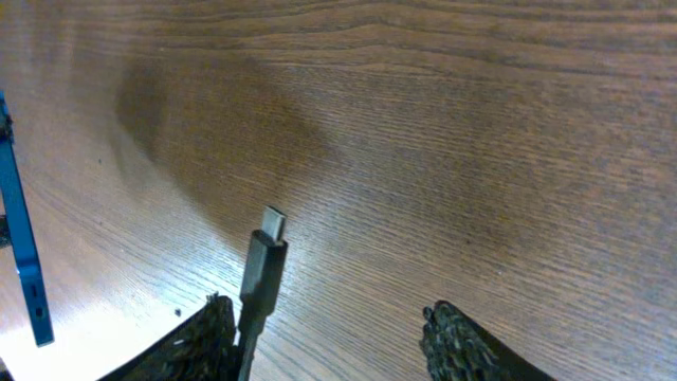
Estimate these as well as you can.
From where the picture was taken, the point at [633, 164] is about ten centimetres away.
The point at [143, 56] lies at roughly twenty-four centimetres from the camera.
Along the camera's viewing axis, the point at [238, 64] is eighteen centimetres out.
